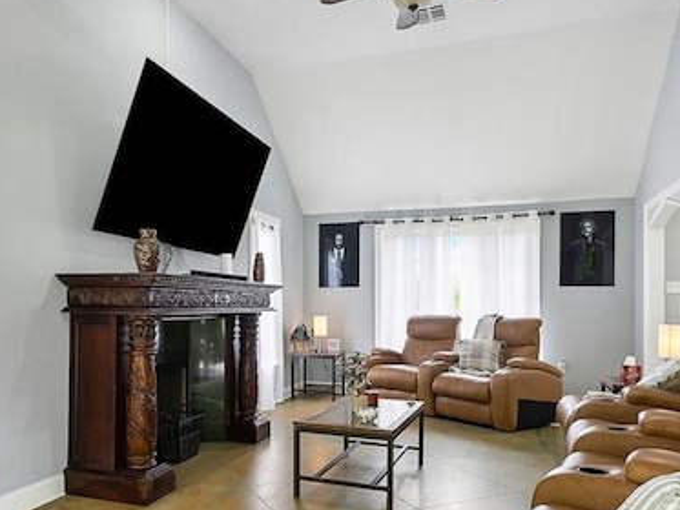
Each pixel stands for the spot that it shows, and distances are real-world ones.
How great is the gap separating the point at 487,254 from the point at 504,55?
2.33m

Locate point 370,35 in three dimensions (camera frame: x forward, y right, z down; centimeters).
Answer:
(505, 25, -187)

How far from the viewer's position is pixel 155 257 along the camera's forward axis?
11.0ft

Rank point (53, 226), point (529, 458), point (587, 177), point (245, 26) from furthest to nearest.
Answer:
point (587, 177) > point (245, 26) > point (529, 458) > point (53, 226)

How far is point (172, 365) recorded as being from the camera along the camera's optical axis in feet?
13.1

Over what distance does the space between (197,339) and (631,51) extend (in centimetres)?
440

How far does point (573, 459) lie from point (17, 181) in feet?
10.1

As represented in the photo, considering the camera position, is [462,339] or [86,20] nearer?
[86,20]

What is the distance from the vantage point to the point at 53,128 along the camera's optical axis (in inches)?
126

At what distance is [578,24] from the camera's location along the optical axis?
5004mm

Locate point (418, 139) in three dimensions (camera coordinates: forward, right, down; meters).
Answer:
(6.26, 0.82, -1.22)

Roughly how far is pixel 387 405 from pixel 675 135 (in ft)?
10.8

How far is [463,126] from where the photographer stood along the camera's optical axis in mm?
6047

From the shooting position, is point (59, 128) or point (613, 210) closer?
point (59, 128)

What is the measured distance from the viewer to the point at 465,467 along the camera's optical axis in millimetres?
3814

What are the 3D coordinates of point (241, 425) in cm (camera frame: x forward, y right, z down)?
(435, -79, 137)

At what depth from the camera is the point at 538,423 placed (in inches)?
200

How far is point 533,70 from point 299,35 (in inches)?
84.7

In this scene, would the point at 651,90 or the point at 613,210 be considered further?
the point at 613,210

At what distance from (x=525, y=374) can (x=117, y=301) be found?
363cm

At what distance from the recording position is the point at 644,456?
6.74 ft

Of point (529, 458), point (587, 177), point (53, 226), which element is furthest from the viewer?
point (587, 177)

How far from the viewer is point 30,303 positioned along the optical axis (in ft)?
9.61
